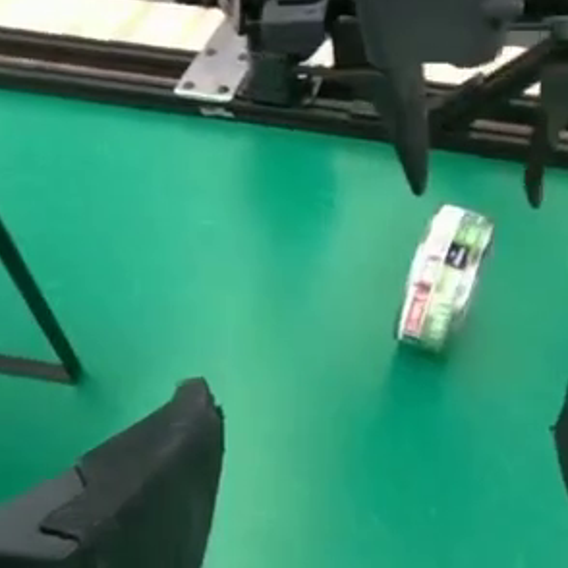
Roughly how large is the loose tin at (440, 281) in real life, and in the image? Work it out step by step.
Actual size ≈ 8.2 cm
Endpoints: (419, 347), (465, 209)
Size in the image = √((465 − 419)² + (347 − 209)²) = 145 px
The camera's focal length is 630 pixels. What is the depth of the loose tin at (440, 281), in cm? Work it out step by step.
Distance from the camera = focal length × actual size / size in the image = 630 × 8.2 / 145 = 35.6 cm
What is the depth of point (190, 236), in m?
0.45
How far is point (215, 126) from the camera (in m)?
0.53
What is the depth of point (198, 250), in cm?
44.1
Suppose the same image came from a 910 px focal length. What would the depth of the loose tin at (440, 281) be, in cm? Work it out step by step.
Distance from the camera = focal length × actual size / size in the image = 910 × 8.2 / 145 = 51.5 cm
